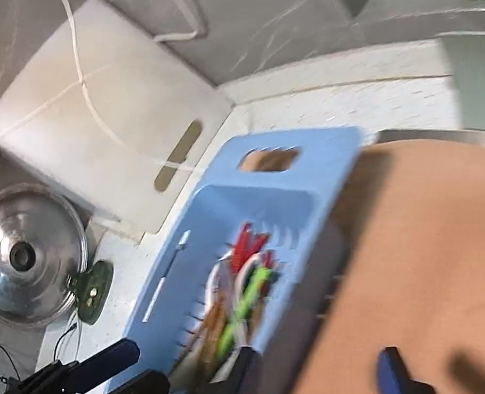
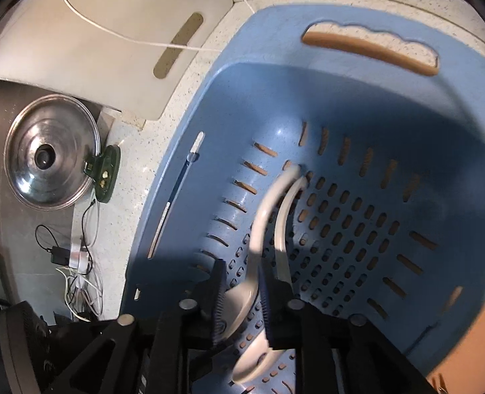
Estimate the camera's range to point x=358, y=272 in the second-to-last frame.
The camera is 23.1 centimeters from point x=358, y=272 in the second-to-last frame.

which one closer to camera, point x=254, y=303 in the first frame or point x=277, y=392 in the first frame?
Closer: point x=277, y=392 in the first frame

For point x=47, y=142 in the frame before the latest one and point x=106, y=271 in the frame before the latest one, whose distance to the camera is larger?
Point x=106, y=271 in the frame before the latest one is more distant.

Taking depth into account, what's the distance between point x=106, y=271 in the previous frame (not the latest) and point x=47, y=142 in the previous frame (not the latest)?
approx 28.4 centimeters

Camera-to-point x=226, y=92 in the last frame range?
Approximately 12.5 centimeters.

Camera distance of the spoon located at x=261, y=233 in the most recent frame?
Around 13.6 centimeters.

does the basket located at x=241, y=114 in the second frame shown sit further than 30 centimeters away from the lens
Nope

